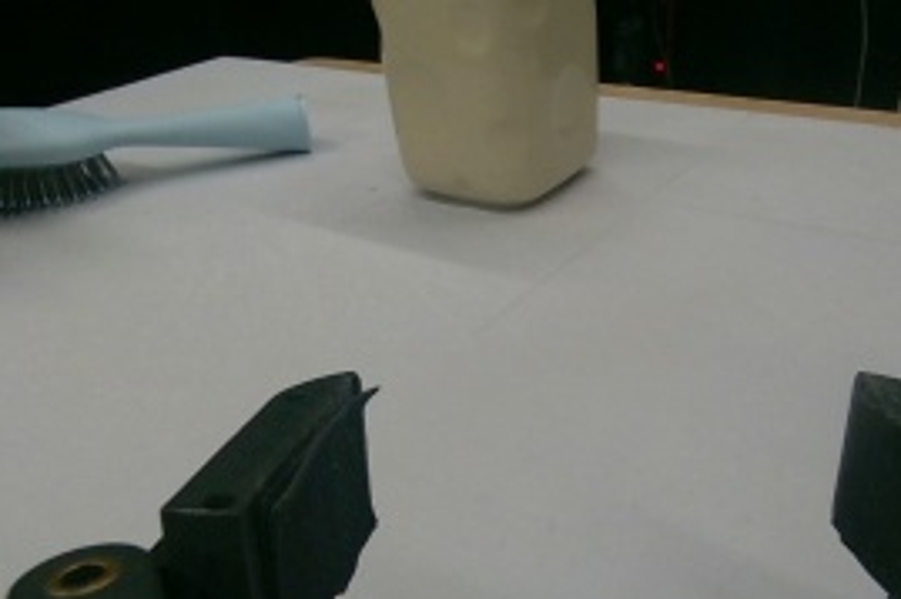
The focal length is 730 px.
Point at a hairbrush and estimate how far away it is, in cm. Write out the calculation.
Position in the image: (51, 148)
Opposite edges: (75, 110), (79, 197)
Apparent size = sqrt((79 - 75)^2 + (197 - 110)^2) = 87 px
Actual size ≈ 4.5 cm
Depth = focal length * actual size / apparent size = 730 * 4.5 / 87 = 37.8 cm
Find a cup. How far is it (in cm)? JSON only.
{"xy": [494, 102], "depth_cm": 30.5}
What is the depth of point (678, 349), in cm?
24.1
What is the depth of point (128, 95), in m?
0.585
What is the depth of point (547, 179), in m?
0.336
